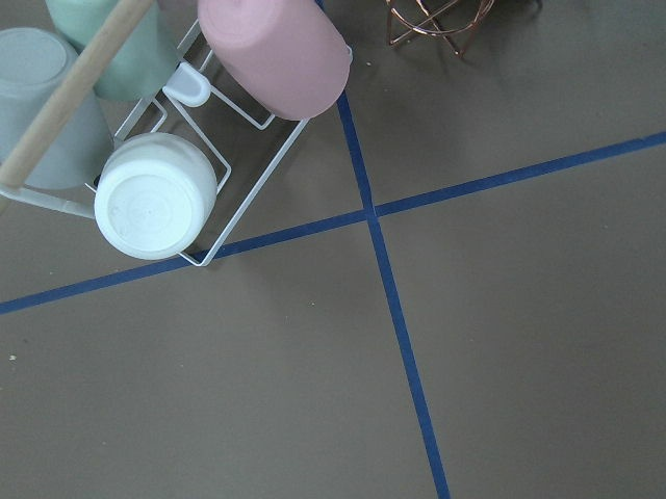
**What distance is pixel (x=441, y=316) from the camera at? (in meters)**
Roughly 0.413 m.

**Depth of pixel (x=104, y=349) from the viewer? (in meters)**
Roughly 0.433 m.

**How far does pixel (x=441, y=316) sit from pixel (x=427, y=322)? (in meters)**
Roughly 0.013 m.

**pixel (x=612, y=86) further than 0.17 m from cam**
Yes.

